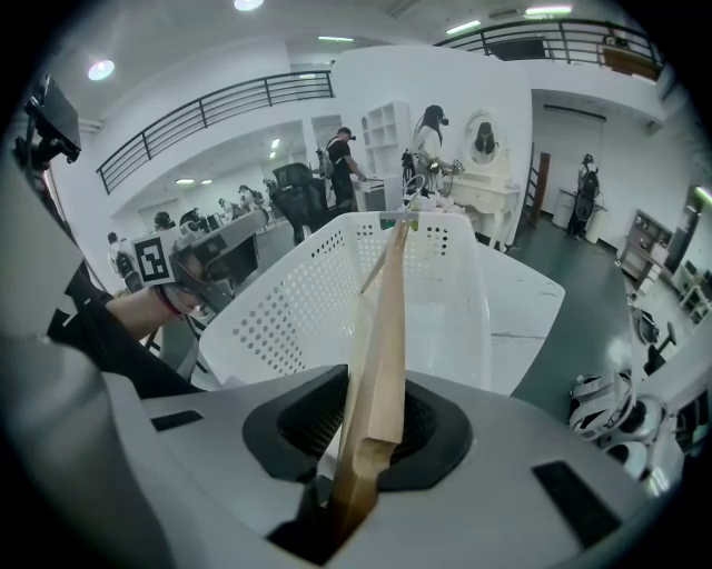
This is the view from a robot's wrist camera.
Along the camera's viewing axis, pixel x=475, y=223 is 169 centimeters out.
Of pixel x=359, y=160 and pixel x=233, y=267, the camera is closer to pixel x=233, y=267.
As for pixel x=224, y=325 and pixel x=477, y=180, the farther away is pixel x=477, y=180.
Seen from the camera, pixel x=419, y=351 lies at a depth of 31 centimeters.
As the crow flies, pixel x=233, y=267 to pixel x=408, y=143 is 292 centimeters.
